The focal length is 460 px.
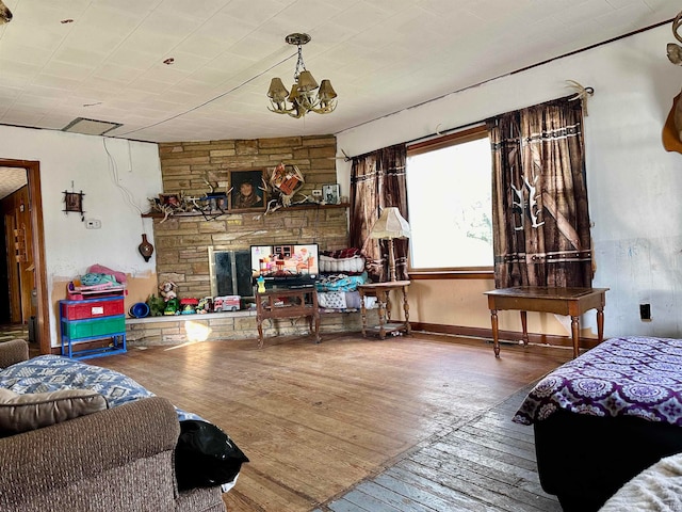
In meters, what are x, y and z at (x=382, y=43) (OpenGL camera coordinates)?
(0.31, 1.61, -3.51)

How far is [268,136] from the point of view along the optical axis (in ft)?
19.3

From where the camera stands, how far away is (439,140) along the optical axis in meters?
4.92

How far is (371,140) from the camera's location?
222 inches

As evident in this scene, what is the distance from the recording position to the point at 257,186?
5918 millimetres

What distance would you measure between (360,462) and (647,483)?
148cm

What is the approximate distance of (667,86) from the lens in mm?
3459

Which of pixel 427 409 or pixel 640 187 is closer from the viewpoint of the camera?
pixel 427 409

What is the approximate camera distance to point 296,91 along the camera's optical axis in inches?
127

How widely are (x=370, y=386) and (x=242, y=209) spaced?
3.29 meters

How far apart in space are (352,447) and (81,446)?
141 cm

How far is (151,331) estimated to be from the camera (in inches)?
216

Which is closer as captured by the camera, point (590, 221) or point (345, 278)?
point (590, 221)

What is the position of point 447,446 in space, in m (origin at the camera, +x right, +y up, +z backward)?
(0.53, -0.95, -2.30)

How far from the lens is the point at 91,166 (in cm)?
545

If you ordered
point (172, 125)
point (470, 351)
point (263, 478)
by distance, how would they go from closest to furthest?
point (263, 478)
point (470, 351)
point (172, 125)

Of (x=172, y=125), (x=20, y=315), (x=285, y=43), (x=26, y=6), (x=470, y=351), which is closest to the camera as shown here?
(x=26, y=6)

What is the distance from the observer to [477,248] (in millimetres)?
4789

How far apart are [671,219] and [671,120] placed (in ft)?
2.40

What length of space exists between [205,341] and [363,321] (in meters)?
1.92

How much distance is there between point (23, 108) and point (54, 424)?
4318mm

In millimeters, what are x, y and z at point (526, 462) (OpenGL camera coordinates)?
(841, -932, -2088)

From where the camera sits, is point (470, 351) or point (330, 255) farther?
point (330, 255)
